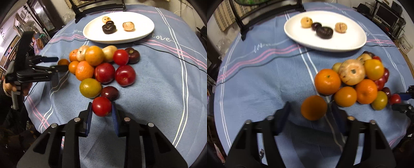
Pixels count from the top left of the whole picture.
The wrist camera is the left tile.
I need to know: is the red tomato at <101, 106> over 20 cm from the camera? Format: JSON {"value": false}
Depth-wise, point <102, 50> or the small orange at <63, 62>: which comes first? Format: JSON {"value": "point <102, 50>"}
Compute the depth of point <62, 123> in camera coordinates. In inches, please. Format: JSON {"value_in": 5.8}
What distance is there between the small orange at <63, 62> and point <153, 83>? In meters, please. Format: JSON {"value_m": 0.229}
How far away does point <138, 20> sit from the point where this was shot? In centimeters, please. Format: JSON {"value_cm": 21.1}
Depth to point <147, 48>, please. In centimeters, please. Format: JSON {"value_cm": 16.5}
